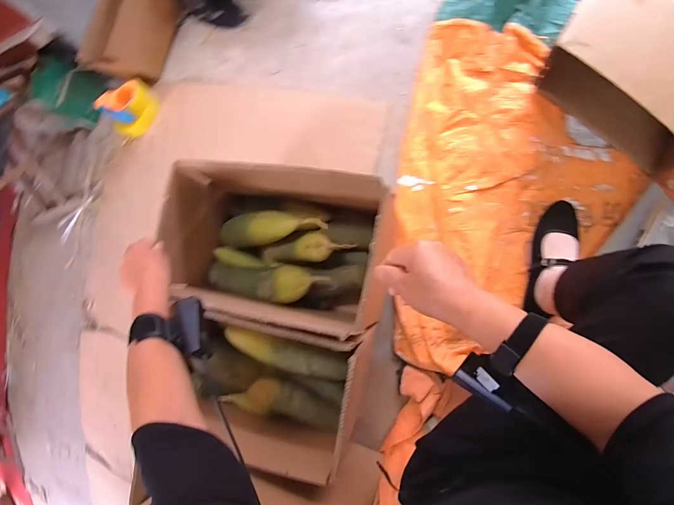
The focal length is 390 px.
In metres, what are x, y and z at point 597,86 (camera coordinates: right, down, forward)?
(0.555, -0.360, 0.658)

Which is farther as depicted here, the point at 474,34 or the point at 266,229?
the point at 474,34

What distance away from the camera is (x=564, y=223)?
66.4 cm

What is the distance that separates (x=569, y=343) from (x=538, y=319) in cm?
4.4

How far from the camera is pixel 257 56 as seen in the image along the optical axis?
888mm

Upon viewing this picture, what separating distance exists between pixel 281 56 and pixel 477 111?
0.489m

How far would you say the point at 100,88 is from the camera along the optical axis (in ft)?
3.202

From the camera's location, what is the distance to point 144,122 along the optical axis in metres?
0.933

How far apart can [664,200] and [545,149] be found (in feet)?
0.917

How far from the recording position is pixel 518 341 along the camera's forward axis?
0.304 m

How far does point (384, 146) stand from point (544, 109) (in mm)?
358

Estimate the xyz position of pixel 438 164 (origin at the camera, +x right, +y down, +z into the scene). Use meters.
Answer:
(0.202, -0.177, 0.755)

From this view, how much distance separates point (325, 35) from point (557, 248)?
2.338 feet

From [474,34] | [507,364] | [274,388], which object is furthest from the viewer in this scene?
[474,34]

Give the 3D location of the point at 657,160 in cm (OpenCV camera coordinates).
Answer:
(71.5, -19.9, 64.9)

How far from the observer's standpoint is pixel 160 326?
0.411 m

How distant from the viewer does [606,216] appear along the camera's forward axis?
67.6 cm

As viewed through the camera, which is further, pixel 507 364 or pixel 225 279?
pixel 225 279

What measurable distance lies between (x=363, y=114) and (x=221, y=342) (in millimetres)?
536

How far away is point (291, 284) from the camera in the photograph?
0.627 m

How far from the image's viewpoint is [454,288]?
0.348 meters

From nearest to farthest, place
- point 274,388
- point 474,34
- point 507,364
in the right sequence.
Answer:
point 507,364, point 274,388, point 474,34
